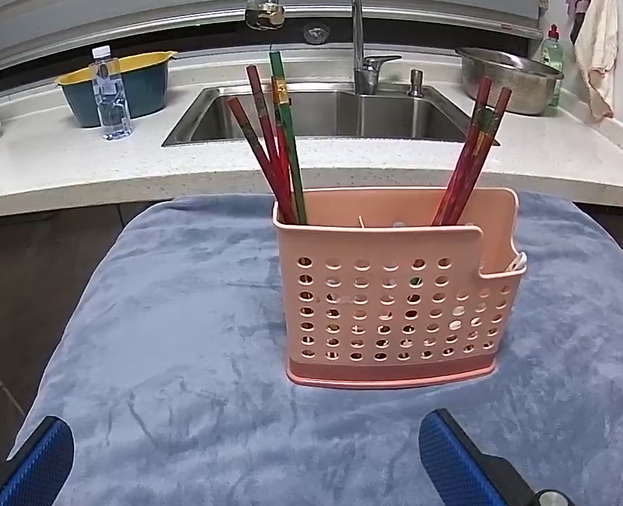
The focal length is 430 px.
Is the grey-blue towel at [173, 368] farther from the camera than the pink perforated utensil holder at [398, 295]?
A) No
B) Yes
B
how about the surface at [575, 408], is it farther than 20 inches from the camera
A) No
B) Yes
A
What is the true 3D distance from the pink perforated utensil holder at [398, 295] to the grey-blue towel at [173, 368]?
A) 4.0 inches
B) 8.0 inches
B
How much more depth does the surface at [209, 340] have than the surface at [525, 384]?
A) 2.1 inches
B) 1.0 inches
C) 0.7 inches
D) 1.5 inches
A
How far back from the lens is the surface at [83, 229]?
A) 24.3 inches
B) 13.1 inches
C) 45.0 inches
D) 83.4 inches
A
Need to know how much deeper the surface at [43, 77] is than the surface at [400, 478].
A) 30.2 inches
B) 59.7 inches
A
So how far away from us is the surface at [1, 339] in this picture?
A) 74.4 inches
B) 116.5 inches
C) 30.3 inches
D) 47.4 inches
C
